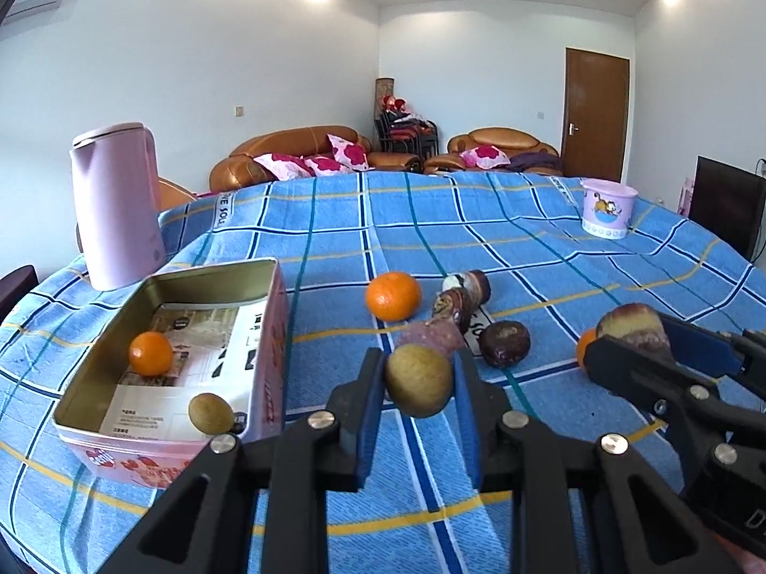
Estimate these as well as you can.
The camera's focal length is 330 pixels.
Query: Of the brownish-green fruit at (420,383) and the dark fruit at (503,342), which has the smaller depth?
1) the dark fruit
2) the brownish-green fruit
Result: 2) the brownish-green fruit
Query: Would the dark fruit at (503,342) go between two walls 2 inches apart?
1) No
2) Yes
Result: 2) Yes
